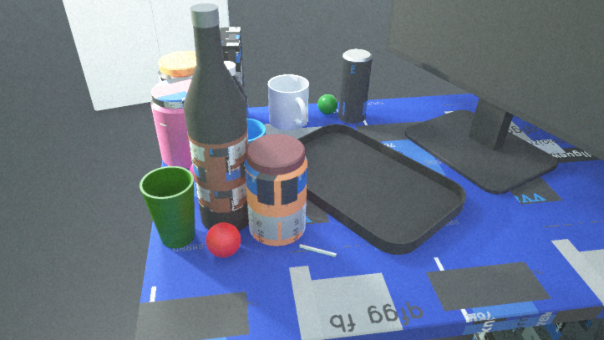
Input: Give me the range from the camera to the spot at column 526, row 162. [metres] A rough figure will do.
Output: 0.77
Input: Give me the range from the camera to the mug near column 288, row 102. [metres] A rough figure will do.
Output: 0.82
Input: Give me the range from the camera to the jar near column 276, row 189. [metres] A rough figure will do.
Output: 0.55
